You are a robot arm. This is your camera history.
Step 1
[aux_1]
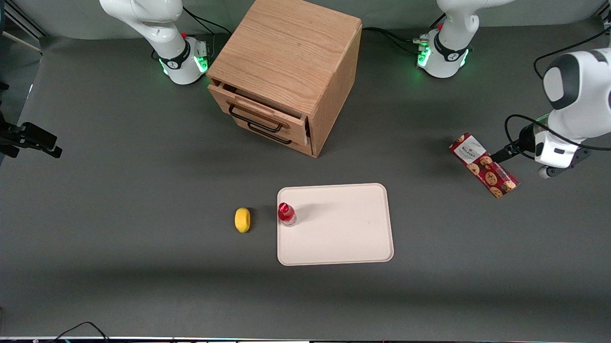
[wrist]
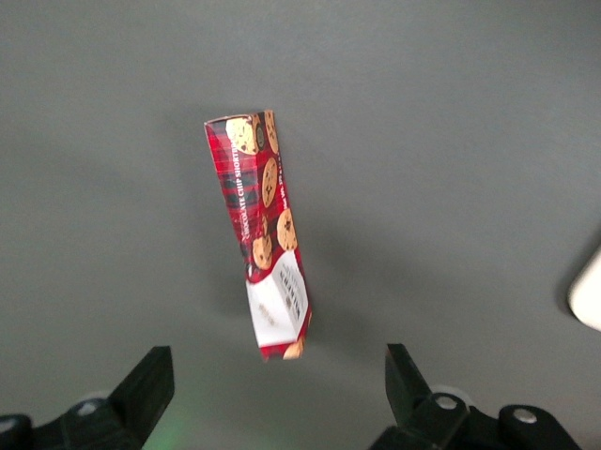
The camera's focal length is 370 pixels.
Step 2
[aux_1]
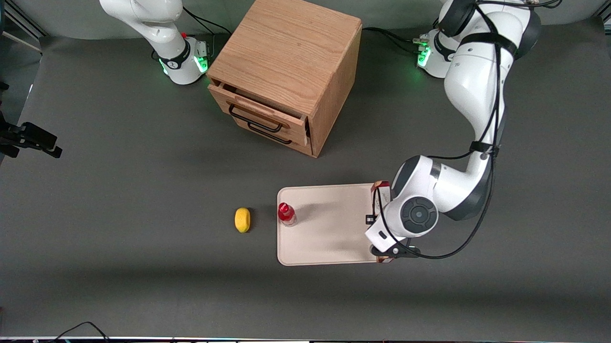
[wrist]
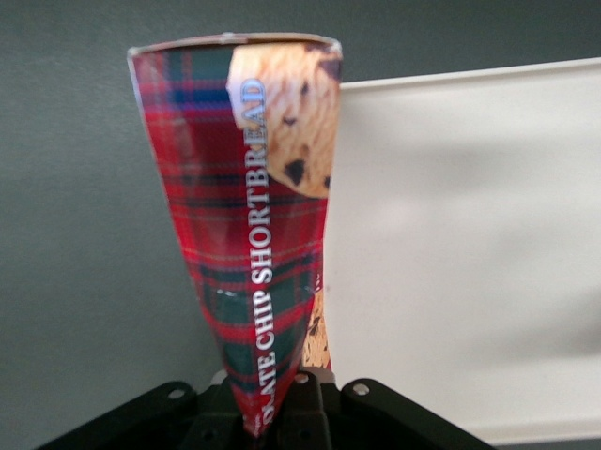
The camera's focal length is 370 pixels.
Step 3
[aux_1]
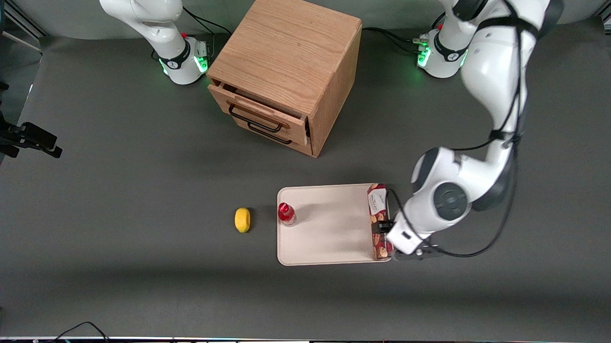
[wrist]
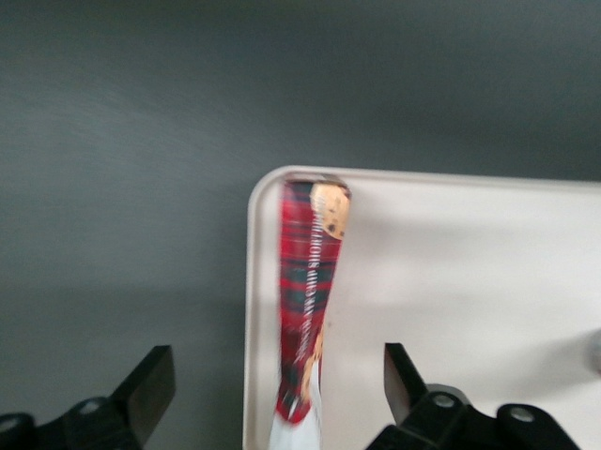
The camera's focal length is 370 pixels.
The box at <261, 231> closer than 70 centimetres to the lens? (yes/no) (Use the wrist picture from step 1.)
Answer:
yes
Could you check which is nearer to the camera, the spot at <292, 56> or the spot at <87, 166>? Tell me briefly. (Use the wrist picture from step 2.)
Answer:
The nearer one is the spot at <292, 56>.
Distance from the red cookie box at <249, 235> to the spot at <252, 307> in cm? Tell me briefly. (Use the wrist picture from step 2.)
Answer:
About 1.8 centimetres apart.
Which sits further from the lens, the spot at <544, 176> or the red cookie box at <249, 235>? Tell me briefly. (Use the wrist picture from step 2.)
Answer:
The spot at <544, 176>, by depth.
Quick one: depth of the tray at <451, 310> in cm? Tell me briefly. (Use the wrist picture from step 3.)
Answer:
The camera is 30.0 centimetres from the tray at <451, 310>.
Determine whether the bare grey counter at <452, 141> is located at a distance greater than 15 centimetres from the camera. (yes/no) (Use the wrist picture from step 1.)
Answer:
yes
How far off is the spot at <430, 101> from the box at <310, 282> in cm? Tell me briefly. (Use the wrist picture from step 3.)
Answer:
They're about 16.6 centimetres apart.
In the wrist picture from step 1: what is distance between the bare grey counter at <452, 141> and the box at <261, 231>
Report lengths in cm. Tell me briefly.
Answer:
Just about 21.1 centimetres.
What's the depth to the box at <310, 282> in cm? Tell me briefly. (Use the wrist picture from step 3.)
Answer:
21.5 centimetres, roughly.
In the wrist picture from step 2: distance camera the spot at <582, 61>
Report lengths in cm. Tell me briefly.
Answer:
Close to 20.2 centimetres.
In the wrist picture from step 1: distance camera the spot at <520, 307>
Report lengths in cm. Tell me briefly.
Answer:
41.9 centimetres.
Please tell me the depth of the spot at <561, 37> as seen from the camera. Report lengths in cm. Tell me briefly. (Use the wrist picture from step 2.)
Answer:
It's roughly 20.0 centimetres from the lens.
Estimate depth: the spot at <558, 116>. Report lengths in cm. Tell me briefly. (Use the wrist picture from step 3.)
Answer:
Approximately 28.0 centimetres.
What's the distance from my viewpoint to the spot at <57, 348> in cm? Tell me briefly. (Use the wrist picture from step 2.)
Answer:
25.9 centimetres from the camera.
